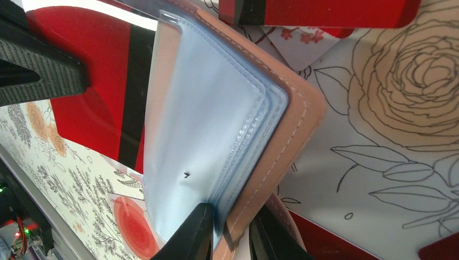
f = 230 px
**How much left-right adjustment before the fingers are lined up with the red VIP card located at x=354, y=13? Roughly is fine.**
Something like 3 centimeters right.

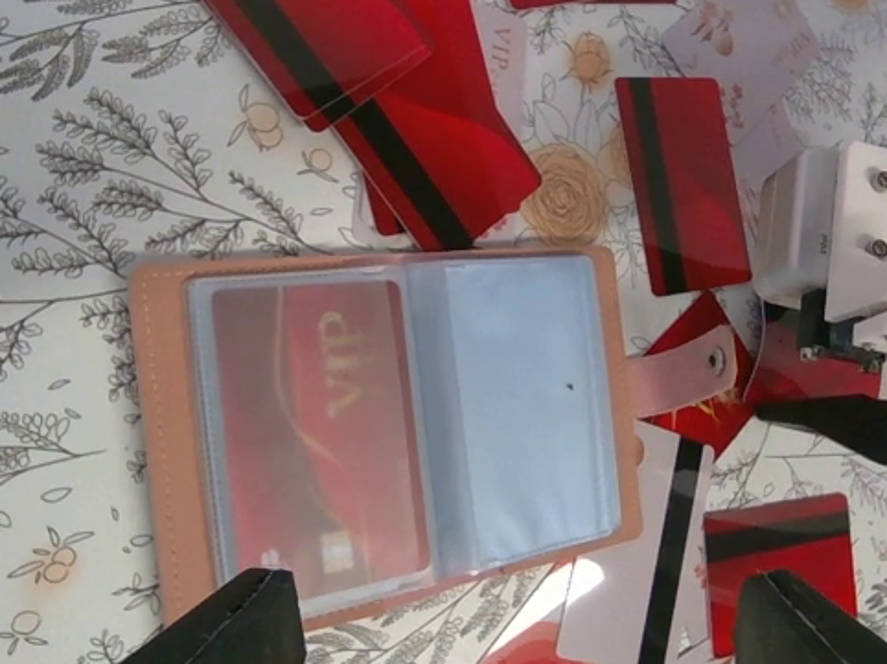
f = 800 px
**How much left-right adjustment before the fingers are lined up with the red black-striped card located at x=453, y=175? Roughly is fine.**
Something like 2 centimeters left.

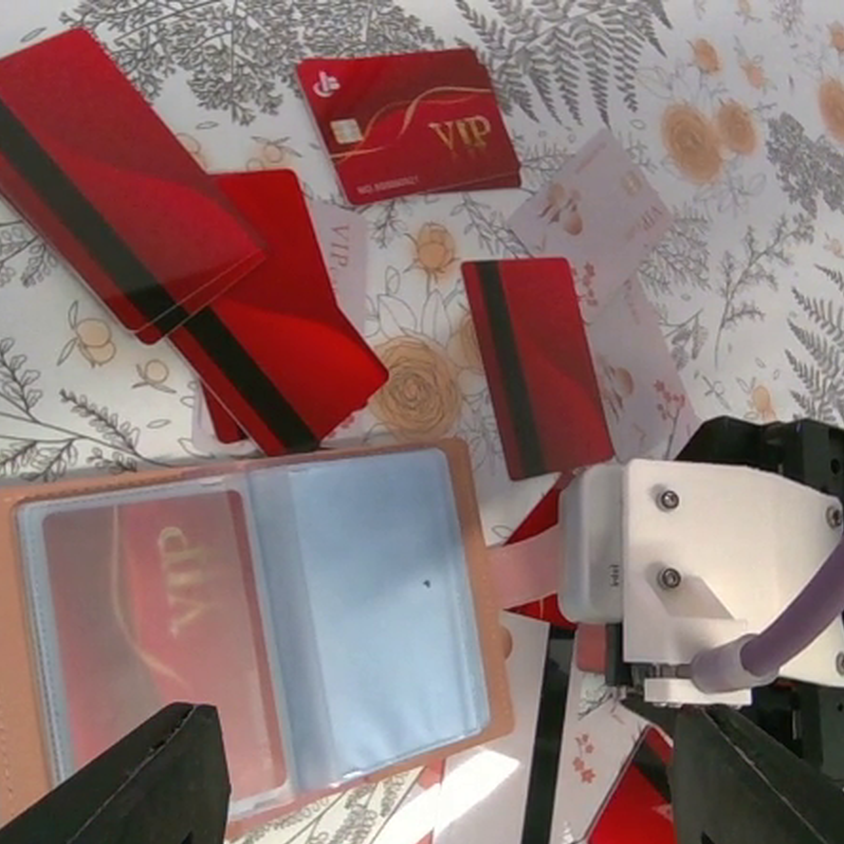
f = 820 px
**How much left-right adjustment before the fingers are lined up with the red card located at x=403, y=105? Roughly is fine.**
Something like 2 centimeters left.

